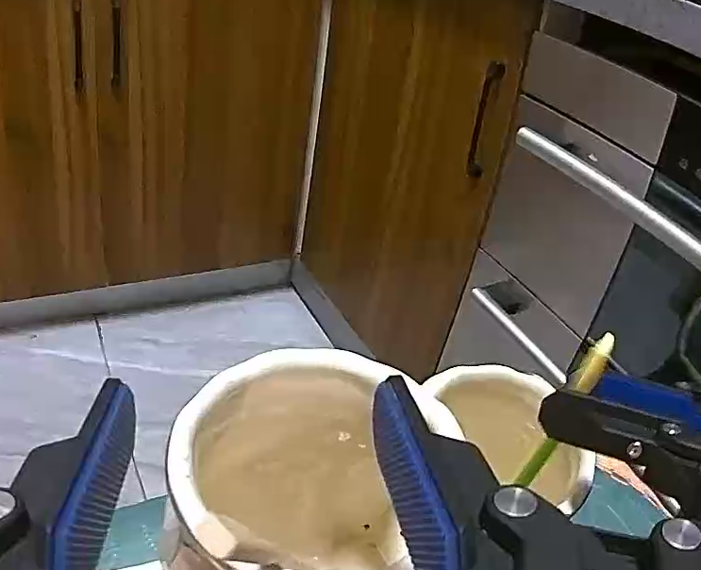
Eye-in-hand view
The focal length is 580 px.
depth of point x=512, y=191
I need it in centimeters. Depth: 67.3 cm.
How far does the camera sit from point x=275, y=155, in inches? Around 42.6 in.
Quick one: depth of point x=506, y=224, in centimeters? 69.2 cm or so.
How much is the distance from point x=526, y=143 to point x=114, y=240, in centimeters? Just about 75.8 cm.
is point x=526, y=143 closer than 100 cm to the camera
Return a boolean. true
